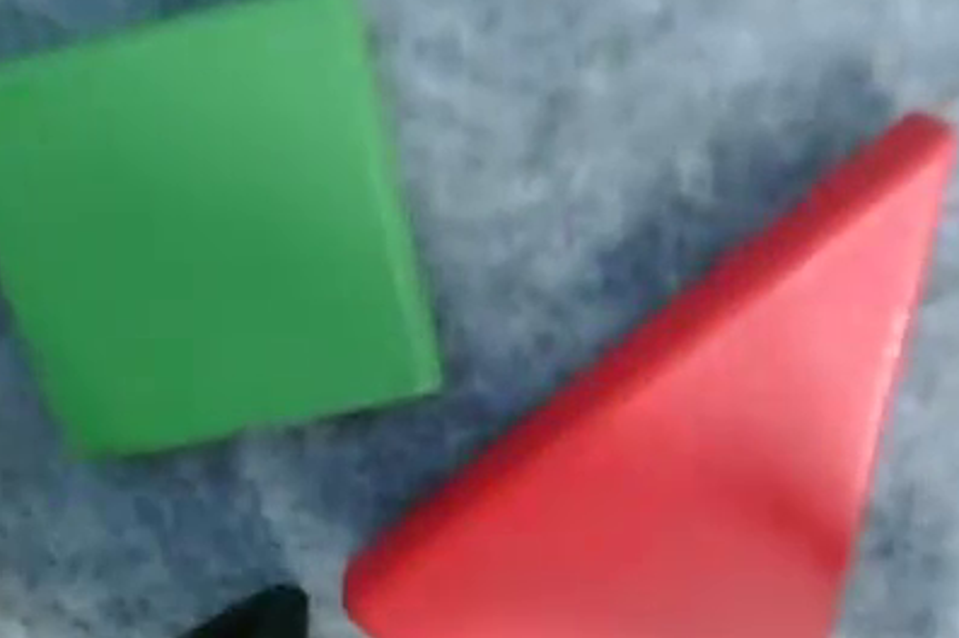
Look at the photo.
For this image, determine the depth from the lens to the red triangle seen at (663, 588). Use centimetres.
The camera sees the red triangle seen at (663, 588) at a depth of 10.6 centimetres.
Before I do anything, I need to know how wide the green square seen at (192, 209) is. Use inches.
Measured across, the green square seen at (192, 209) comes to 1.4 inches.
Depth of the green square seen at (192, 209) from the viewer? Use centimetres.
The green square seen at (192, 209) has a depth from the camera of 9.0 centimetres.
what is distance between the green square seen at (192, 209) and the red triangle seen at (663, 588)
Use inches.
A string stretched from the green square seen at (192, 209) to the red triangle seen at (663, 588) would measure 2.2 inches.
